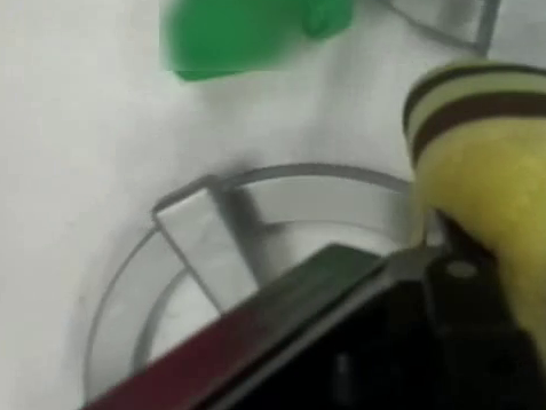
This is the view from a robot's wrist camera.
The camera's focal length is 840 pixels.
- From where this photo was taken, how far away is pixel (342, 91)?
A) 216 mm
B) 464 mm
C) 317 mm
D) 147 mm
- A)
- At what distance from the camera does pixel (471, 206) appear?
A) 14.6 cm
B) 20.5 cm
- A)
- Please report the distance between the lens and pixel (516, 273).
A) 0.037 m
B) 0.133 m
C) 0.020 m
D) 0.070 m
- B)
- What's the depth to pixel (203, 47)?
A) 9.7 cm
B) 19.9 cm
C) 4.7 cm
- B)
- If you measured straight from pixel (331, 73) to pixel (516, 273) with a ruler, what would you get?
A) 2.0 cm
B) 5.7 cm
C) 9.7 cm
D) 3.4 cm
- C)
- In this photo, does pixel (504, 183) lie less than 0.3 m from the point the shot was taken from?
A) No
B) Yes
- B)
